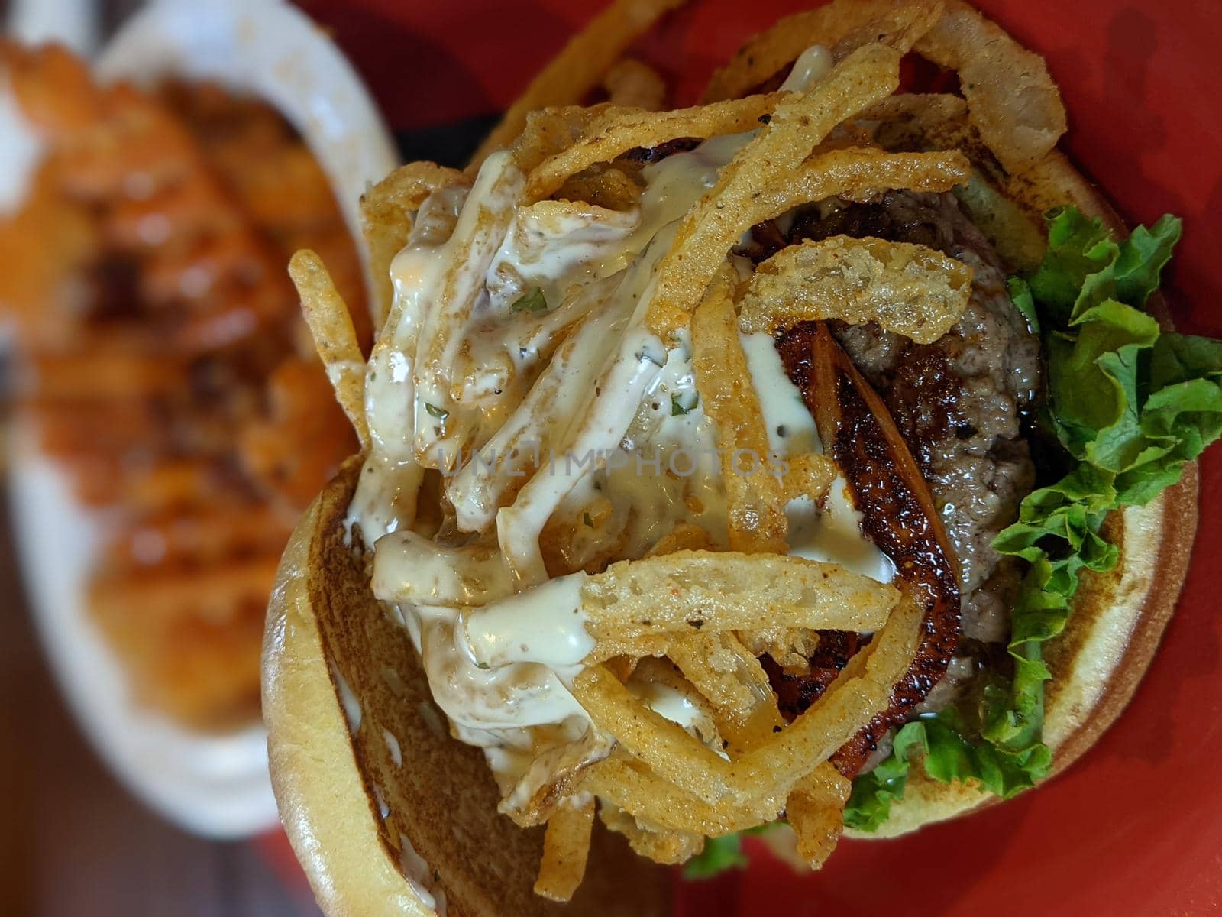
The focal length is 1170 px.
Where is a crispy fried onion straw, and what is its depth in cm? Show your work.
Position in the image: (859, 287)
Edges: (747, 290), (969, 287)
Size in pixels = √((969 - 747)² + (290 - 287)²) = 222 px
True size ≈ 3.5 cm
Depth = focal length × true size / size in pixels = 1170 × 3.5 / 222 = 18.4 cm
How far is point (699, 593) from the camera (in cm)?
17.2
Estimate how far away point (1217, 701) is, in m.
0.205
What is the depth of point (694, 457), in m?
0.198
